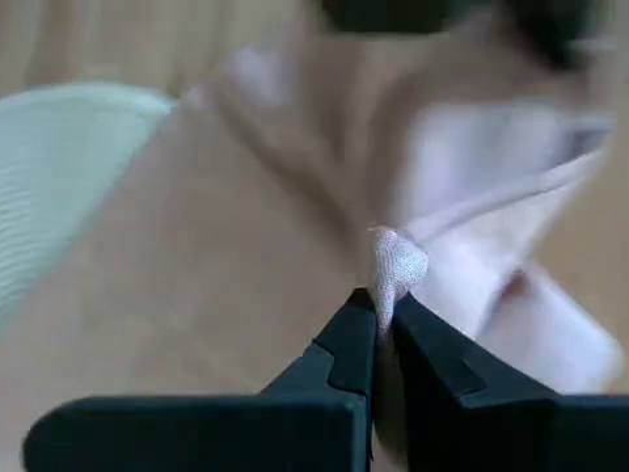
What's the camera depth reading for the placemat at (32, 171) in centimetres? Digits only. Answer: 26.8
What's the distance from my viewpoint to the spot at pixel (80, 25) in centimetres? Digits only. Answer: 26.7
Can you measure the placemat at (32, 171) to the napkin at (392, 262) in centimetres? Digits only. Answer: 25.6
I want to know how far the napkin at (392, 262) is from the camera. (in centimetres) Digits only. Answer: 10.1
